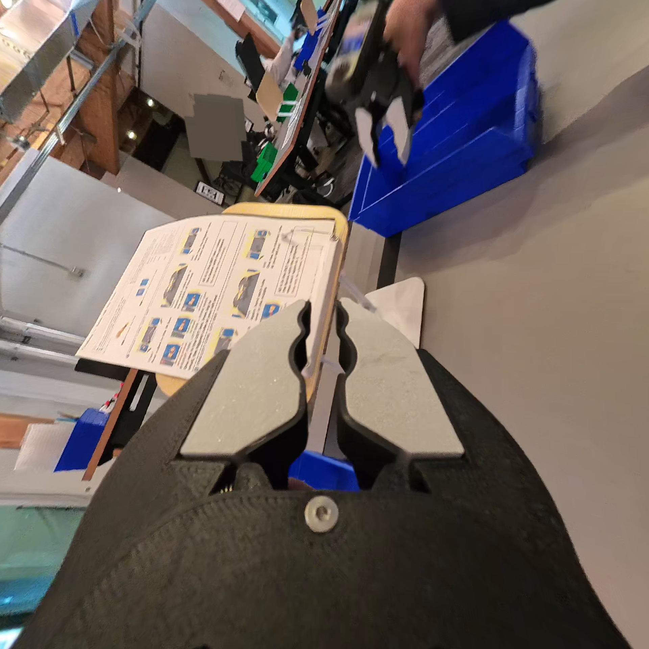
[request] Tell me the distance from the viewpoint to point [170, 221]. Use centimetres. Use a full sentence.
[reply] The camera sees point [170, 221] at a depth of 434.9 centimetres.
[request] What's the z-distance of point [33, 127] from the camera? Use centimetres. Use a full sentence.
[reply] The distance between the lens and point [33, 127] is 267.0 centimetres.
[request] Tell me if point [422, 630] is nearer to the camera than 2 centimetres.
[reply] nope
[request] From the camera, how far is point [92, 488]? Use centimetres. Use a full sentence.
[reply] In camera coordinates, point [92, 488] has a depth of 297.4 centimetres.
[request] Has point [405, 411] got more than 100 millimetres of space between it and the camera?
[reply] nope
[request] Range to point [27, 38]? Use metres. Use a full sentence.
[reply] The camera sees point [27, 38] at a depth of 2.293 metres.
